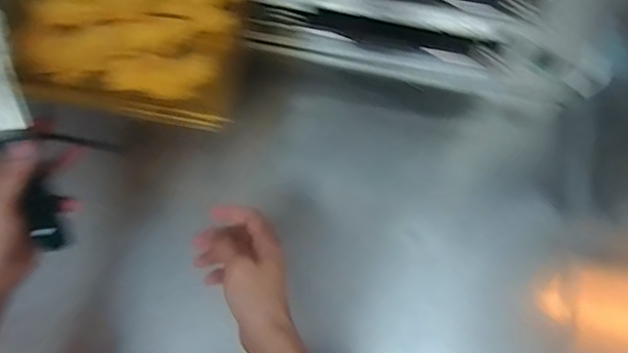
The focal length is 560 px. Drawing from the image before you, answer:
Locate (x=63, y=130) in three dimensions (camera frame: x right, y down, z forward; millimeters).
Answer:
(-250, -47, 555)

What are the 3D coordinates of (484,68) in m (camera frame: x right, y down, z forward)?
(0.224, -0.144, 0.724)

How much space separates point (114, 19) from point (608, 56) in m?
0.57

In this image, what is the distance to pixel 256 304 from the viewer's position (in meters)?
0.48

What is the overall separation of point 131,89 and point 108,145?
0.230ft

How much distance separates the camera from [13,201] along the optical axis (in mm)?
469

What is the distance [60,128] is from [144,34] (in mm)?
127

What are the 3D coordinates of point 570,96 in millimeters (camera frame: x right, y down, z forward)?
(332, -106, 717)

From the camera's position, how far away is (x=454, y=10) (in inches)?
24.32

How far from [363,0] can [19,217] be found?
0.42 metres

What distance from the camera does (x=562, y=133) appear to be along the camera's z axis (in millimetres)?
737

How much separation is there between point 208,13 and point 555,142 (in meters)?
0.49

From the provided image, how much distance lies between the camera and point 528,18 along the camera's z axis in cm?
58.1

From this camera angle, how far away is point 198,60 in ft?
1.81

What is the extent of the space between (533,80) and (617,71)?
9.7 centimetres

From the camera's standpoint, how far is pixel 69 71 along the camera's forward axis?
57.2cm

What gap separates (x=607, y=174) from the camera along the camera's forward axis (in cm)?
68.6

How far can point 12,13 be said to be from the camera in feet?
1.83
